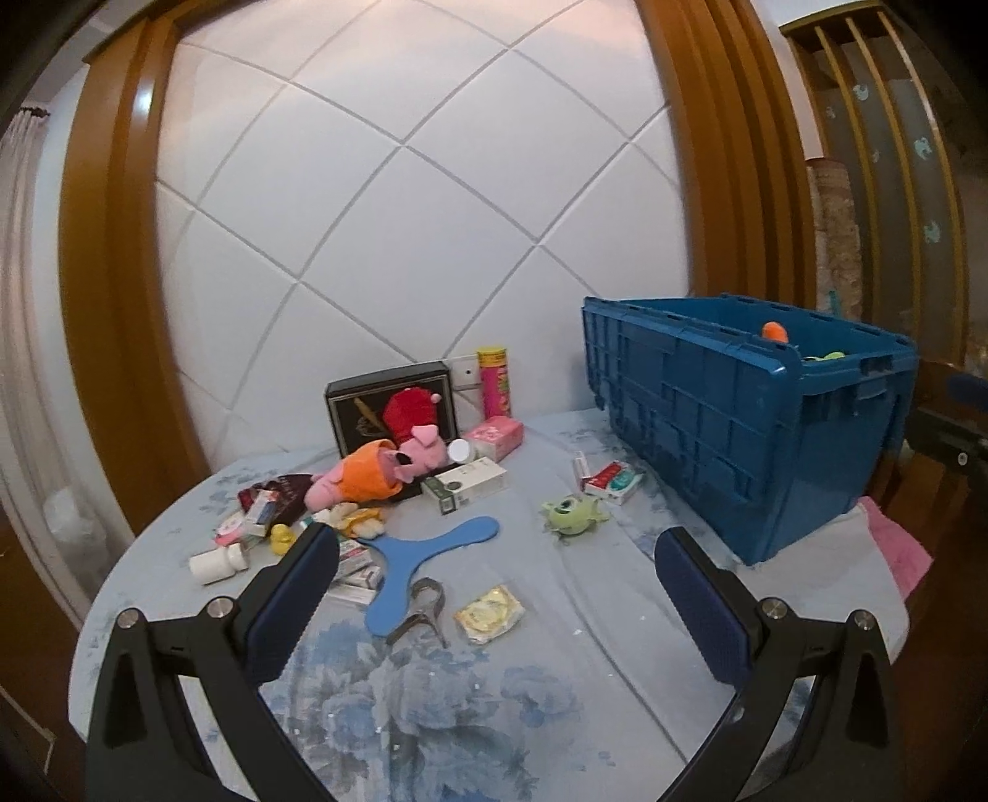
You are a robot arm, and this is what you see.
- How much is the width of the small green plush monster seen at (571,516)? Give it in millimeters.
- 79 millimeters
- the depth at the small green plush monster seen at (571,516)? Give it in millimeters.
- 524 millimeters
